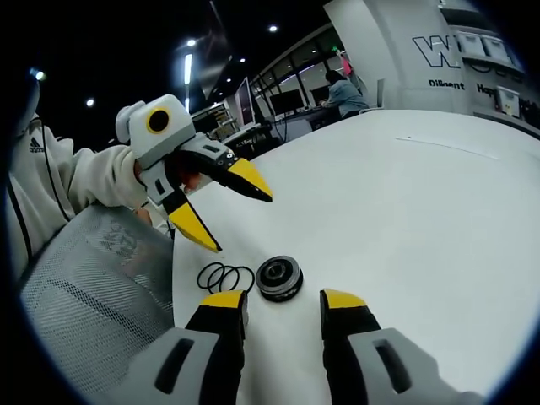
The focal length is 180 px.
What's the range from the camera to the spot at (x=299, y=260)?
17.9 centimeters.
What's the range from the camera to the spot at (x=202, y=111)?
431.9 centimeters.
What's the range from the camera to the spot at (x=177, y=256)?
27.0 centimeters.
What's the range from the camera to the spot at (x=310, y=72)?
309.4 centimeters.
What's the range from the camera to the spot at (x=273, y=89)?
412.2 centimeters.
